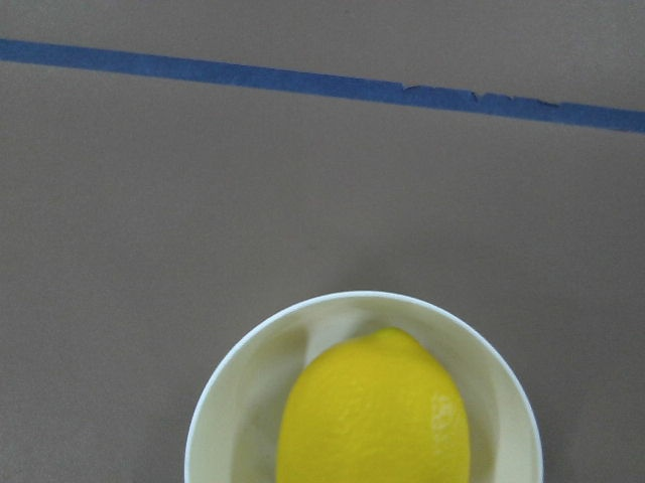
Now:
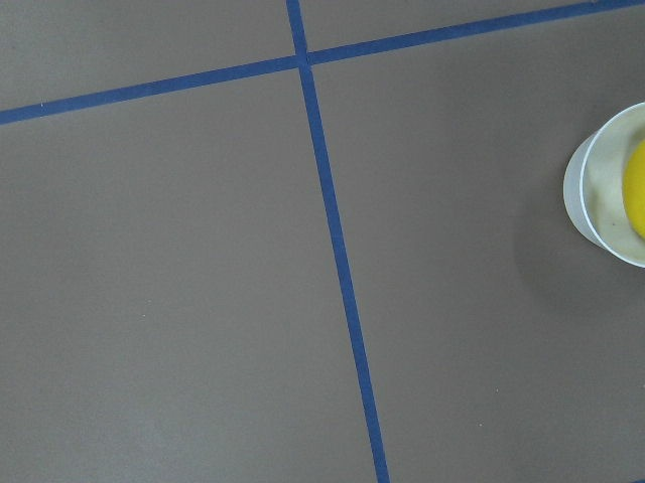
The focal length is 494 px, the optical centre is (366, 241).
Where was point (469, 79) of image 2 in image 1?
[161, 147]
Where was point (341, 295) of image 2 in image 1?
out of view
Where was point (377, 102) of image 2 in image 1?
[3, 137]
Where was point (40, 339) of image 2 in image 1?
out of view
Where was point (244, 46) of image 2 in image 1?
out of view
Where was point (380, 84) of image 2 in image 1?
[17, 110]
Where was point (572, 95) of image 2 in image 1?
[327, 223]
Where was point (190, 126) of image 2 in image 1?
out of view
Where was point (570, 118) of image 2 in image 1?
[312, 261]
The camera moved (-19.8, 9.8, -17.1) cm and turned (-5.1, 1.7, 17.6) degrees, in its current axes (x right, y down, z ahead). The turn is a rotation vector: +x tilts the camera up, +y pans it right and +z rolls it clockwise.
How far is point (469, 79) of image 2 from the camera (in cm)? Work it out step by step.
Match in image 1: (161, 147)
Lens distortion: small
With the camera's turn undone = (161, 147) rotated by (5.1, -1.7, -17.6) degrees = (114, 171)
Disparity in x = 114 - 469 = -355 px
Pixels from centre = 114 - 366 = -252 px
Depth = (focal length * move right - pixels from centre * move ahead) / disparity = (494 * (-19.8) - (-252) * (-17.1)) / (-355) = (-9781.2 - 4309.2) / (-355) = -14090.4 / (-355) = 39.7 cm
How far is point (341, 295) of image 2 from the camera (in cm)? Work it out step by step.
Match in image 1: out of view, so can't triangulate
Estimated depth: about 40.1 cm
